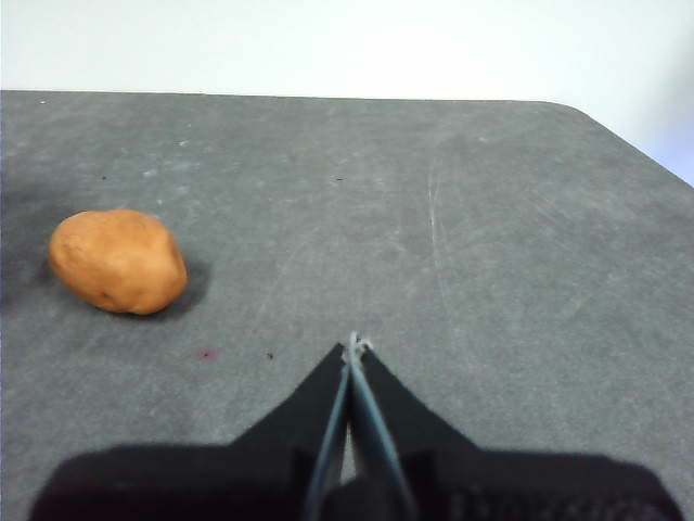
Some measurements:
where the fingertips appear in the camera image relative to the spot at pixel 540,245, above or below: below
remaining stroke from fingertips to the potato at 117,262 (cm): 15
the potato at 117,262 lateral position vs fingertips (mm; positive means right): -136
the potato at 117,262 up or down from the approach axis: down
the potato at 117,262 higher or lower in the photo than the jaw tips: higher
